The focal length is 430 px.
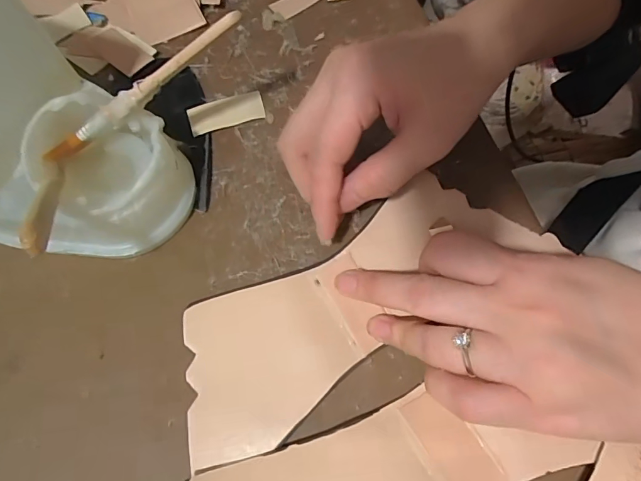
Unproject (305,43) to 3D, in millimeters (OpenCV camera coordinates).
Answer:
(-11, -148, 325)

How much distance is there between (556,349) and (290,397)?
4.92 inches

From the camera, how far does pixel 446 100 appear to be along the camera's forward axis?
202mm

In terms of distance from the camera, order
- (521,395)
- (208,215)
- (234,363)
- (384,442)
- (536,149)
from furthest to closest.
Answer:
(536,149) > (208,215) > (234,363) > (384,442) > (521,395)

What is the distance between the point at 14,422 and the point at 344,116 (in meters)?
0.229

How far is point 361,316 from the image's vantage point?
235 millimetres

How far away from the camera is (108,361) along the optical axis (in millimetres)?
235

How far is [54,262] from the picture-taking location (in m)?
0.260

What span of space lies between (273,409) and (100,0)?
1.111 feet

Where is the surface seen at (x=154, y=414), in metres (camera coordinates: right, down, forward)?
(-0.084, 0.088, 0.223)

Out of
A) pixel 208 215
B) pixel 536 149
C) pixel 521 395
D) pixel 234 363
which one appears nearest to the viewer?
pixel 521 395

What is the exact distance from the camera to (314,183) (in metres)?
0.217

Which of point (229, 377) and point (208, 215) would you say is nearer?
point (229, 377)

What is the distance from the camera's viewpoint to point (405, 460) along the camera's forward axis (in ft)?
0.670

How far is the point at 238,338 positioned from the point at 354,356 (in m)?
0.062

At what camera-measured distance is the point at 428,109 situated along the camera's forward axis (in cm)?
20.2

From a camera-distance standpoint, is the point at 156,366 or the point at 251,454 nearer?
the point at 251,454

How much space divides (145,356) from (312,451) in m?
0.101

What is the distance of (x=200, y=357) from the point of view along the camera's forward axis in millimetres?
230

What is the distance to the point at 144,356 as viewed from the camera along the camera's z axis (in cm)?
23.4

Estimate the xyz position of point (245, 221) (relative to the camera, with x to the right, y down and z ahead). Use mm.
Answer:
(-46, -12, 266)

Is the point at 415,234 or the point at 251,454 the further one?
the point at 415,234

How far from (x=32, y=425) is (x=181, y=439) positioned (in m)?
0.082
